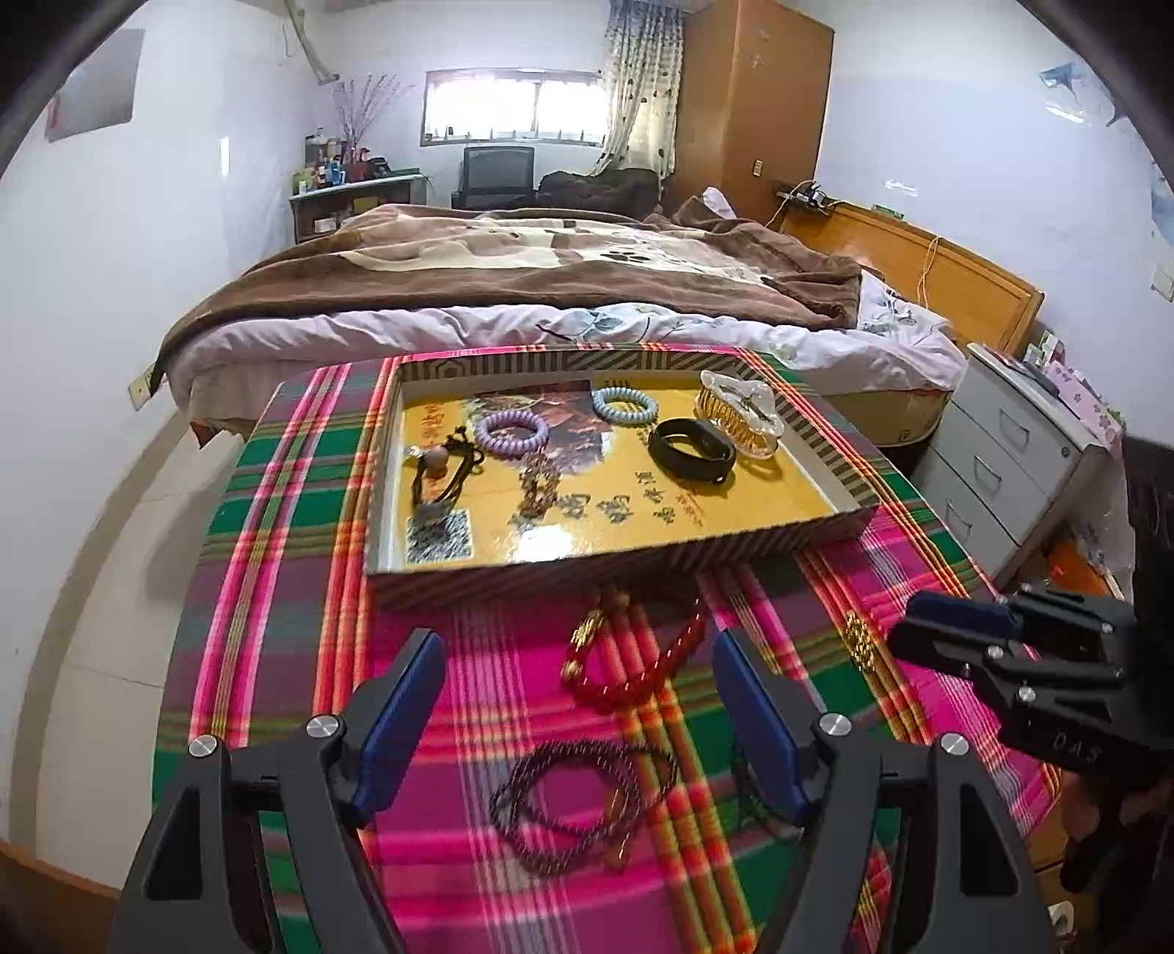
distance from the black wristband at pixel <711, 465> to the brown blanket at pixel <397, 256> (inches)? approx. 36 inches
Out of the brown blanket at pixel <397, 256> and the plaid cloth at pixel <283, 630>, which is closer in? the plaid cloth
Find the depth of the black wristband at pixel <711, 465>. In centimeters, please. approx. 30 centimeters
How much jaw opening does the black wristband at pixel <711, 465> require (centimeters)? approx. 7 centimeters
